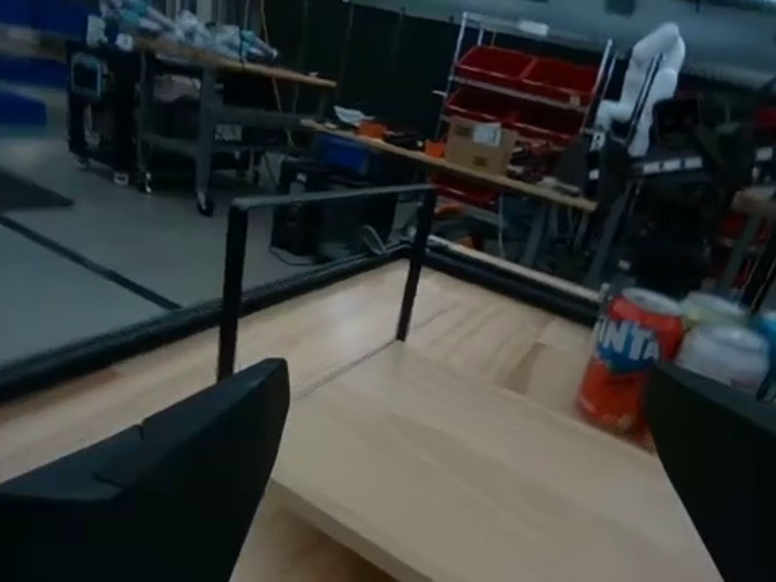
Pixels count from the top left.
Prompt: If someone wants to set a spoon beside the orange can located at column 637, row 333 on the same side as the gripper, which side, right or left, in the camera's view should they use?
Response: left

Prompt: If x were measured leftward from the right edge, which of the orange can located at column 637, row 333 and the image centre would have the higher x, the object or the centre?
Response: the centre

